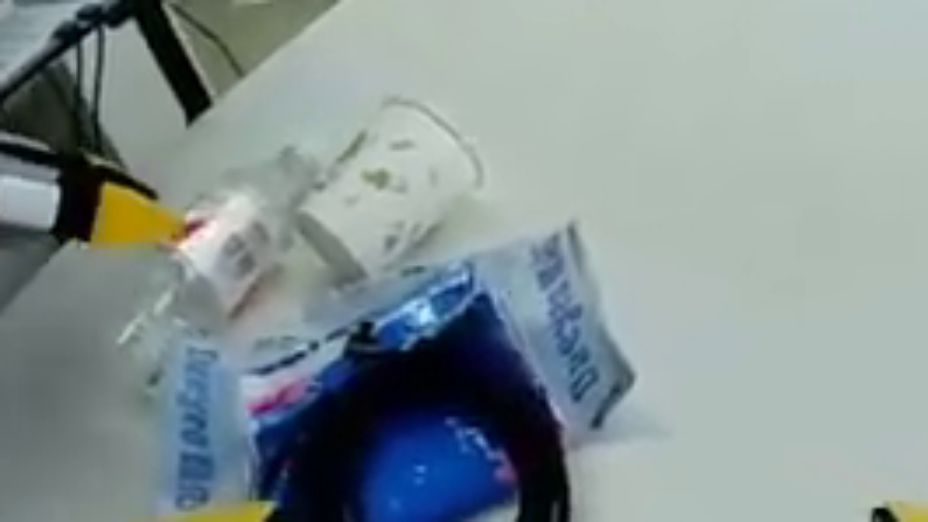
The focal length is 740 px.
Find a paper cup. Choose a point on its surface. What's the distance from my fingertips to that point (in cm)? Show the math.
Where the fingertips would meet: at (617, 488), depth ≈ 12.8 cm
Paper cup: at (404, 173), depth ≈ 35.0 cm
Forward = object depth - fingertip depth = 35.0 - 12.8 = 22.2 cm
Right of the fingertips ≈ -8.4 cm
Down from the fingertips ≈ -6.1 cm
Total distance = sqrt(forward^2 + right^2 + down^2) = sqrt(22.2^2 + (-8.4)^2 + (-6.1)^2) = 24.5 cm
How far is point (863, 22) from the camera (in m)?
0.45
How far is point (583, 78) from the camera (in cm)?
48.3
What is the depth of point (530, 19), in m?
0.58
